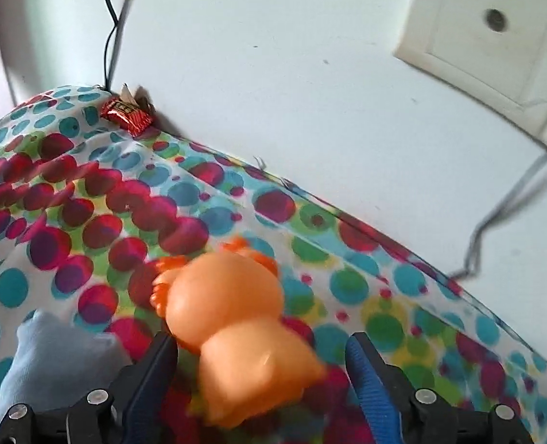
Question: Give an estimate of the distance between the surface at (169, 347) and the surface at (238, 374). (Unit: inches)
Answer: 1 inch

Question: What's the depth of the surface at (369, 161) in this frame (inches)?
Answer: 7 inches

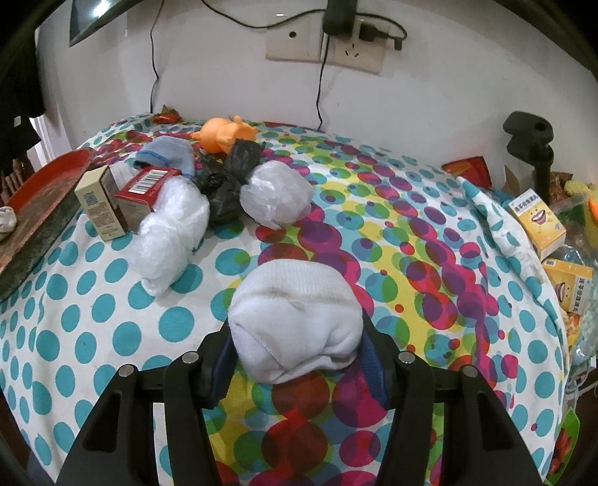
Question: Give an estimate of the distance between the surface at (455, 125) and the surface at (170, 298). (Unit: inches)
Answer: 16 inches

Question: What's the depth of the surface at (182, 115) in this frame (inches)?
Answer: 14 inches

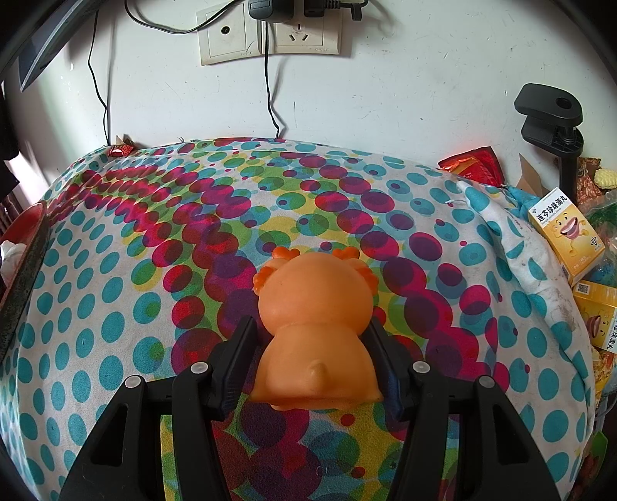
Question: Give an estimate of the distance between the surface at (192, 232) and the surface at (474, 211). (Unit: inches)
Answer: 10 inches

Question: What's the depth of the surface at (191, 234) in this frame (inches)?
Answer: 7 inches

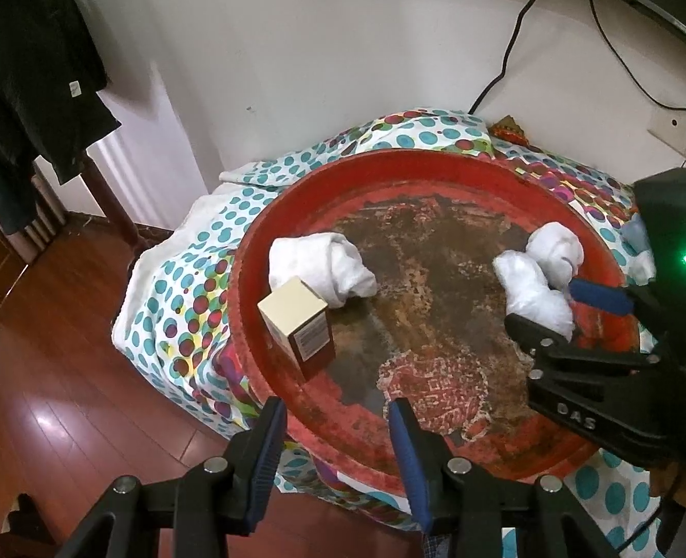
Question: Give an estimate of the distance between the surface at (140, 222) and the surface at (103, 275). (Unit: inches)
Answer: 13 inches

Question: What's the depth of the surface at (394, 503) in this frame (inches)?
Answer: 6 inches

